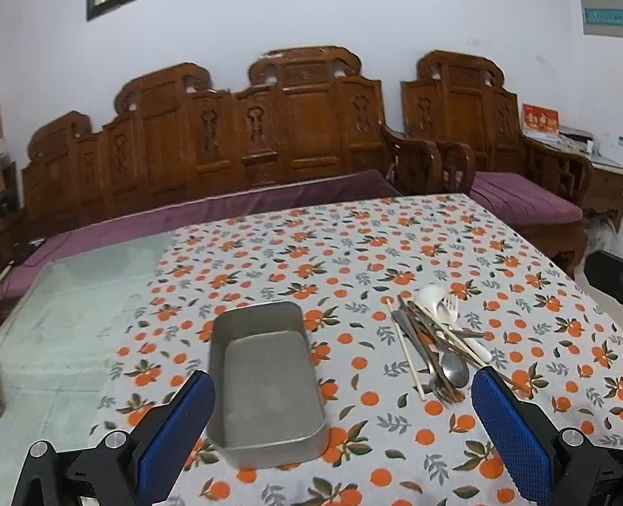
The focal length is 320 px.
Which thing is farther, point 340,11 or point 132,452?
point 340,11

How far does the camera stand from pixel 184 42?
1.202 metres

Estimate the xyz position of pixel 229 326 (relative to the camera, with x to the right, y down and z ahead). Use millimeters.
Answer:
(-115, 101, 426)

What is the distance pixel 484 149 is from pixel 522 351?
1.422m

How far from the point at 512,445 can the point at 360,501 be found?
0.240 meters

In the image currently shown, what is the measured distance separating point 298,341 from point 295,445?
184mm

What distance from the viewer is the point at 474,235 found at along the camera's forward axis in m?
0.647

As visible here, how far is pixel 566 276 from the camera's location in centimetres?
48.5

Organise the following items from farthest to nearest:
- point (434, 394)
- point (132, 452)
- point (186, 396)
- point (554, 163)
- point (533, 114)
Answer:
point (533, 114)
point (554, 163)
point (434, 394)
point (186, 396)
point (132, 452)

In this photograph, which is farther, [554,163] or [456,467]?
[554,163]

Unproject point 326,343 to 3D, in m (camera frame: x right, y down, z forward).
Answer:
(0.020, 0.124, 0.424)

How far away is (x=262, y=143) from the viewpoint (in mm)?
1392

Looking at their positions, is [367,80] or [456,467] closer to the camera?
[456,467]

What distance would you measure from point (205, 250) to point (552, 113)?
1.935 m

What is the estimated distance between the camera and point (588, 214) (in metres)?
1.213

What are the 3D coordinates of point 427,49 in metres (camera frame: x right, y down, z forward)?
(0.546, -1.051, 1.289)

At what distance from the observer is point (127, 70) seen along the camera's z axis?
3.994 ft

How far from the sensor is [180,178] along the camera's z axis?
4.589ft

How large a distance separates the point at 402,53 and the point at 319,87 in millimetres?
458

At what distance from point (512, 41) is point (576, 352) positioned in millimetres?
1792

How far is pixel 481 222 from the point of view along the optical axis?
709mm

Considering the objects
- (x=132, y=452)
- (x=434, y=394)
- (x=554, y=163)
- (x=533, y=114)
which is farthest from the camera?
(x=533, y=114)

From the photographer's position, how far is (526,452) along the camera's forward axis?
5.9 centimetres
